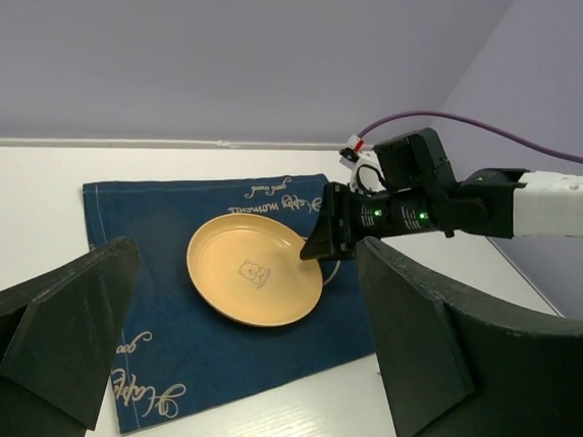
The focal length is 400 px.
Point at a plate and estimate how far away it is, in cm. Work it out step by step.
Position in the image: (249, 271)
Endpoints: (191, 238), (317, 301)
Apparent size = sqrt((317 - 191)^2 + (301 - 238)^2) = 141 px
Actual size ≈ 19.9 cm
Distance = focal length * actual size / apparent size = 400 * 19.9 / 141 = 56.5 cm
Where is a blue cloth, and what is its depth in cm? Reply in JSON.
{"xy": [188, 361], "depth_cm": 46.2}
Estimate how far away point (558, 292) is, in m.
0.771
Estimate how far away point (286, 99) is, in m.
0.814
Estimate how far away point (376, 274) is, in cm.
12.8
